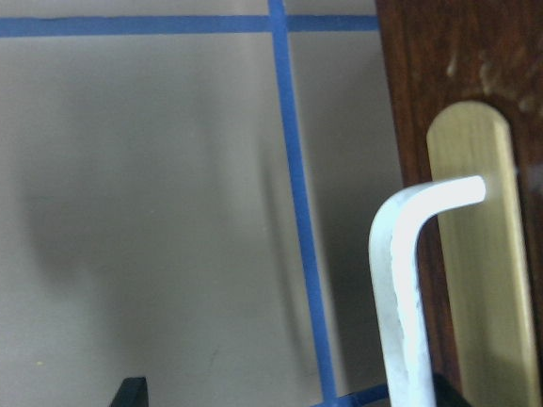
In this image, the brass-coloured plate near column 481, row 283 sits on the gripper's right.
